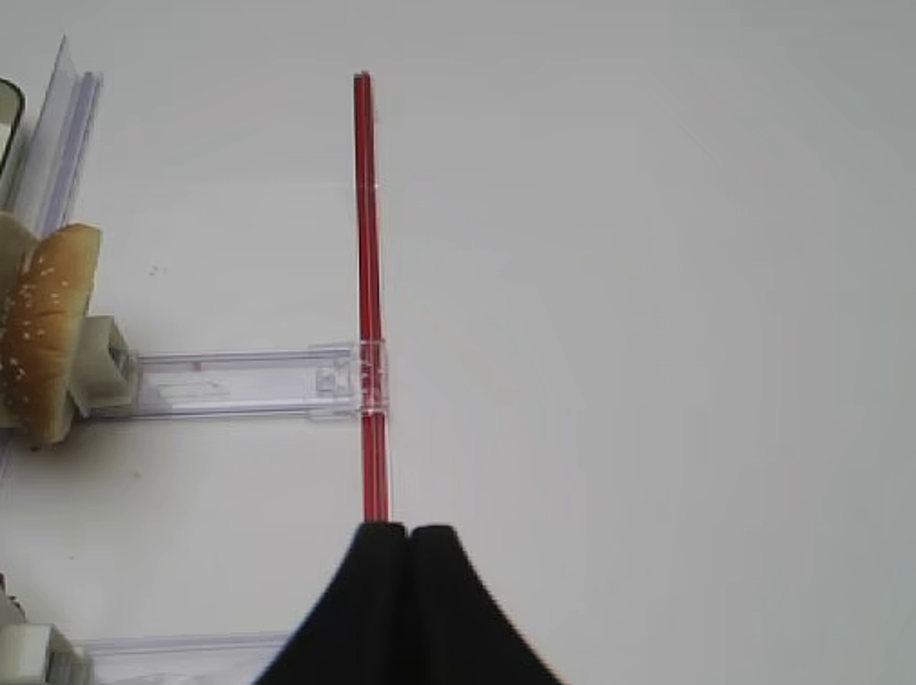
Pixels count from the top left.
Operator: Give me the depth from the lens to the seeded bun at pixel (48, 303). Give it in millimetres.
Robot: 329
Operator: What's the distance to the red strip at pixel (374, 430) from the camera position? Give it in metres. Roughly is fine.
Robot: 0.39
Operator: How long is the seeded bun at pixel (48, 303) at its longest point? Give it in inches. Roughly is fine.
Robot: 3
